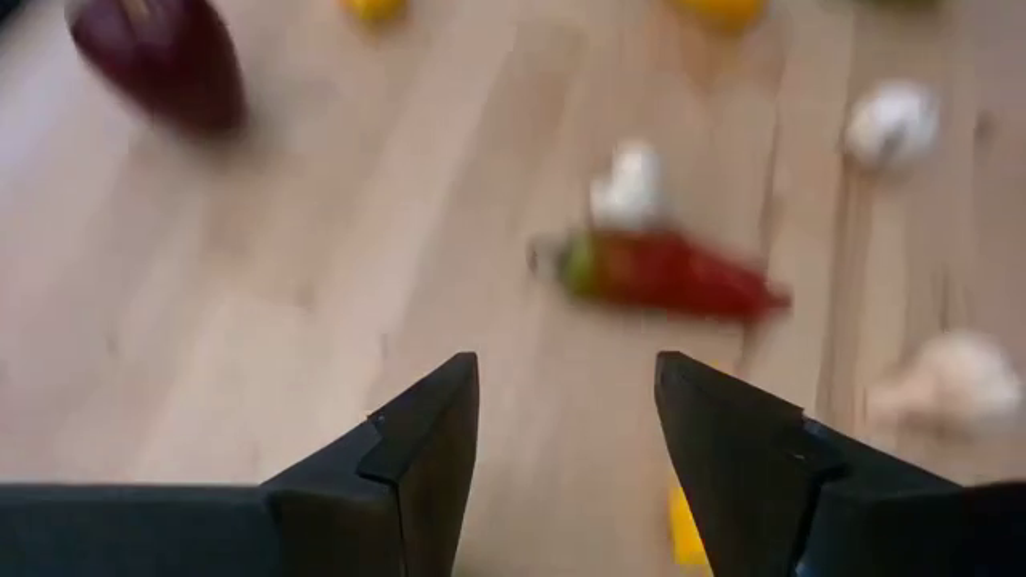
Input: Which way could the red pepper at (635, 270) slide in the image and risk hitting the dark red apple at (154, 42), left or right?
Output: left
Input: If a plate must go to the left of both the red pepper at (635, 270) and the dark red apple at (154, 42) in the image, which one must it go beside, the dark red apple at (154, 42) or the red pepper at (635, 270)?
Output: the dark red apple
